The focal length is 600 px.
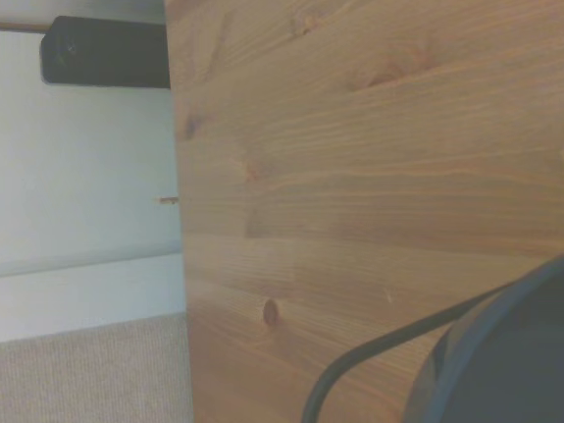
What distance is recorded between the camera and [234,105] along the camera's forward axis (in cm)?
49.8

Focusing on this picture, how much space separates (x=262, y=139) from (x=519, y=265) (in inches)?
9.54

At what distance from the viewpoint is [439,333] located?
313mm

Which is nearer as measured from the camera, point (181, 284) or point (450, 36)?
point (450, 36)

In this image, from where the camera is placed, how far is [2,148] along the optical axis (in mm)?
1805

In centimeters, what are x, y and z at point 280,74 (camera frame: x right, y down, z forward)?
(-0.1, -9.9, 43.4)

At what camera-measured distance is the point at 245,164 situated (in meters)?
0.489

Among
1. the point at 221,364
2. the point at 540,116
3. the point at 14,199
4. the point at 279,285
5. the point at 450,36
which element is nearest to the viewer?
the point at 540,116

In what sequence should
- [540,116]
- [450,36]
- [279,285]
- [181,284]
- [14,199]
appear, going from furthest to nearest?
1. [181,284]
2. [14,199]
3. [279,285]
4. [450,36]
5. [540,116]

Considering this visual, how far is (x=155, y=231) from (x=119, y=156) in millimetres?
268

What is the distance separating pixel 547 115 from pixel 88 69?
163.2 cm

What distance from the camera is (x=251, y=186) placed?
48.2 cm

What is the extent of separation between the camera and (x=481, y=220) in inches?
11.20

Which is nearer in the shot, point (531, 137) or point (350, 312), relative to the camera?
point (531, 137)

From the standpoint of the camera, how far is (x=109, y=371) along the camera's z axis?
616mm

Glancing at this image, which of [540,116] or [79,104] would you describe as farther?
[79,104]

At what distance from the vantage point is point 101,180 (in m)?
1.922

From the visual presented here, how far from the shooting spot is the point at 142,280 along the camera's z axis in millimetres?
1946

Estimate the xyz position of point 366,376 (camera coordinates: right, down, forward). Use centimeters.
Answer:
(5.1, 10.1, 36.9)

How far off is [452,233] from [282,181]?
16.7 centimetres

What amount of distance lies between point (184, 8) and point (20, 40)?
1.495 meters

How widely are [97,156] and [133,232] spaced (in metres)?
0.265

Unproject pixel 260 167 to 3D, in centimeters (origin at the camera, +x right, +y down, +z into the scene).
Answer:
(-1.7, -3.4, 46.7)
